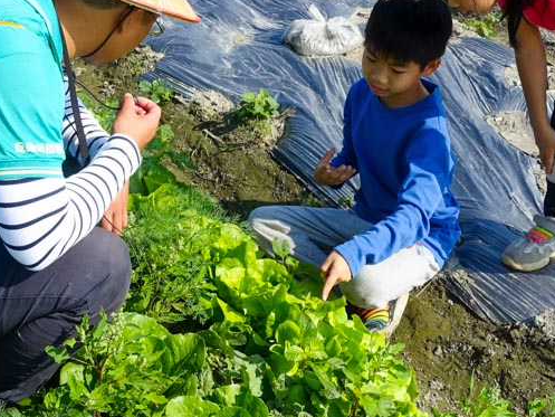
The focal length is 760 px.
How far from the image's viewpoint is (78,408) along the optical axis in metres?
2.20

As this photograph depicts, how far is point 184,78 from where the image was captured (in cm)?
436

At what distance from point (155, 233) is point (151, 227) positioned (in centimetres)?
3

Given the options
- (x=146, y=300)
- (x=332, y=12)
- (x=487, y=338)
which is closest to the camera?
(x=146, y=300)

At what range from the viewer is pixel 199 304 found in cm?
267

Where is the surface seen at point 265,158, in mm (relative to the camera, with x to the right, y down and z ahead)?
(-69, -259, 3885)

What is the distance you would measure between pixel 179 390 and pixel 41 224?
30.5 inches

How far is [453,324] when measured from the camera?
10.3 ft

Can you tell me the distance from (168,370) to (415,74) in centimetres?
129

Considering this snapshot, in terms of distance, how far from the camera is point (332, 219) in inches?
122

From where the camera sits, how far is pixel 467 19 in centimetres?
503

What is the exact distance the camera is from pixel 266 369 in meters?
2.47

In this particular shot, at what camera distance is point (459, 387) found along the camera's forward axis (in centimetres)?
294

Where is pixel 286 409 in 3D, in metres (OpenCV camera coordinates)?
(0.02, 0.60, 2.37)

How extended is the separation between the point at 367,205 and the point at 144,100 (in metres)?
1.12

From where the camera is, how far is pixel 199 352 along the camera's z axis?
2358 millimetres

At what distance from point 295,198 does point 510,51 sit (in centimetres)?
174

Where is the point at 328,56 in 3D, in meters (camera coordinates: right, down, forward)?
(0.29, -0.88, 4.41)

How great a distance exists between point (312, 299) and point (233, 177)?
50.3 inches

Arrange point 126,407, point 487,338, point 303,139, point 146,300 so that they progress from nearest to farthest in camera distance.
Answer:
point 126,407 < point 146,300 < point 487,338 < point 303,139

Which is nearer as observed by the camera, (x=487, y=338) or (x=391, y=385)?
(x=391, y=385)

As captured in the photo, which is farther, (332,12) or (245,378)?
(332,12)

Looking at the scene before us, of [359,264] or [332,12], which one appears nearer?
[359,264]
